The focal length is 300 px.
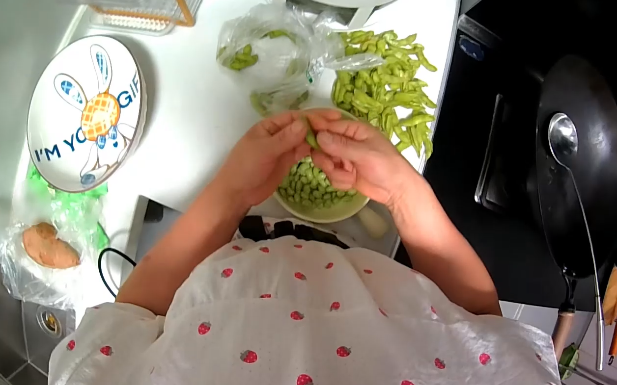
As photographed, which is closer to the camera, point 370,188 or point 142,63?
point 370,188

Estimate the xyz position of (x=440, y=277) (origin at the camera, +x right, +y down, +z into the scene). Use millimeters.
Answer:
(142, 94, 297)

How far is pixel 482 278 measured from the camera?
0.942 ft

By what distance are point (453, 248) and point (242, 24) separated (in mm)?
387

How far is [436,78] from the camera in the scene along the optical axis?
461 millimetres

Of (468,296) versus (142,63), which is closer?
(468,296)

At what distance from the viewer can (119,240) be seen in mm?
407

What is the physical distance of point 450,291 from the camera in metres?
0.292

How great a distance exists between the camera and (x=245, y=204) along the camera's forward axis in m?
0.309

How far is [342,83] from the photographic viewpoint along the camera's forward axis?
42.1 centimetres

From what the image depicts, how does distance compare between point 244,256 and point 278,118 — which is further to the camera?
point 278,118

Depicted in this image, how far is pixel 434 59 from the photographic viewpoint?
0.453 metres

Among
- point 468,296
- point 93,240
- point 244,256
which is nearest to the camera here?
point 244,256

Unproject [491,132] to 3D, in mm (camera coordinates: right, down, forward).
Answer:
(335, -107, 472)

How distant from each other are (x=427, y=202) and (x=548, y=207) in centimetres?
32.9

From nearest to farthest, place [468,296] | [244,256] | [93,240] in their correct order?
1. [244,256]
2. [468,296]
3. [93,240]

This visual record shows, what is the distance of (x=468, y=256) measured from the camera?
0.294 m

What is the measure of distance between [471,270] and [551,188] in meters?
0.306

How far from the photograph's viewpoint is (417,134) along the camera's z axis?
445 mm

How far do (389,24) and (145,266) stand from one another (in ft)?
1.635

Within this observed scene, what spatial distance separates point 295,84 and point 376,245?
0.265 metres

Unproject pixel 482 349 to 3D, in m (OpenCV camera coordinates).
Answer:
(0.126, 0.118, 0.174)

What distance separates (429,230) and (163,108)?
40.2cm
